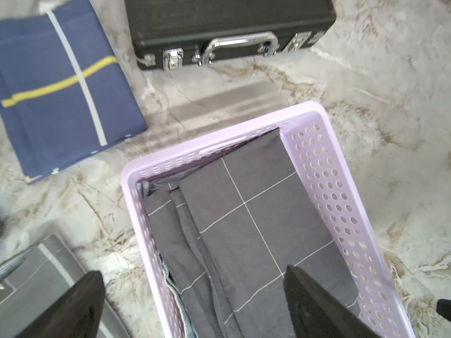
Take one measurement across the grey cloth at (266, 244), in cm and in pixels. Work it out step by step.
Real size ≈ 19.5 cm
Opposite edges: (179, 287), (320, 219)
Size in pixels = √((320 − 179)² + (287 − 219)²) = 157 px
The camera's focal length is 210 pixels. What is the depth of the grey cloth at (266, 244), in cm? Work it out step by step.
Distance from the camera = focal length × real size ÷ size in pixels = 210 × 19.5 ÷ 157 = 26.1 cm
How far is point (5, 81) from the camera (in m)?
0.275
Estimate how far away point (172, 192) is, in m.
0.253
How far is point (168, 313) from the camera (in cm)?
20.9
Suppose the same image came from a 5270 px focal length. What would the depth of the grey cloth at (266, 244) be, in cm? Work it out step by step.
Distance from the camera = focal length × real size ÷ size in pixels = 5270 × 19.5 ÷ 157 = 654.6 cm
